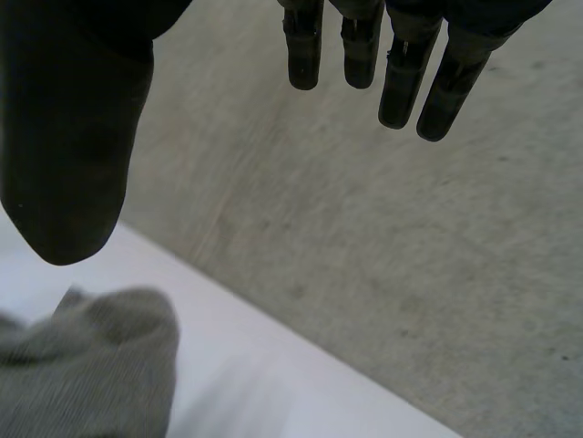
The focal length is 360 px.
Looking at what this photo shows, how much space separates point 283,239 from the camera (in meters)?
0.672

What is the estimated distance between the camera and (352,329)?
654 mm

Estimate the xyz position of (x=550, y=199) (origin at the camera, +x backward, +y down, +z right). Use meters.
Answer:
(-0.567, -0.027, 0.419)

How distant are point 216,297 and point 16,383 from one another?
1.373 feet

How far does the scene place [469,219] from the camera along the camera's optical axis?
1.959 feet

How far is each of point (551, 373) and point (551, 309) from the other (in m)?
0.106

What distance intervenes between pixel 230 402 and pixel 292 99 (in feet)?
1.626

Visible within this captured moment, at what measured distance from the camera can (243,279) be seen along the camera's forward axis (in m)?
0.695

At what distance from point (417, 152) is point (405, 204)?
90 mm

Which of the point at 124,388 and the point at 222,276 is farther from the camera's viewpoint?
the point at 222,276

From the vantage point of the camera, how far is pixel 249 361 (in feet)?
1.693

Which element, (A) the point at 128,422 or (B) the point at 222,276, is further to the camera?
(B) the point at 222,276

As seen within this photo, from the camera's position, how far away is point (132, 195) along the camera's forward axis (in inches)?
29.06

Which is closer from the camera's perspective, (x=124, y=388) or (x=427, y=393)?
(x=124, y=388)

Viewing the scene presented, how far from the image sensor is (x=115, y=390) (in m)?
0.255

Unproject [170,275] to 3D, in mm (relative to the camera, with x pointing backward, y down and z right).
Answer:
(-647, 106, -212)

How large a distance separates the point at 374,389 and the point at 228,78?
2.049ft

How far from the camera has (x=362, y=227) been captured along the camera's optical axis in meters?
0.638

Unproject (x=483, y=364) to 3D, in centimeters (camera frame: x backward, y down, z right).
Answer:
(-60.6, 25.3, 33.2)

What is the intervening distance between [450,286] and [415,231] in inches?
4.37

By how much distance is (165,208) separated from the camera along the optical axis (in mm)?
723
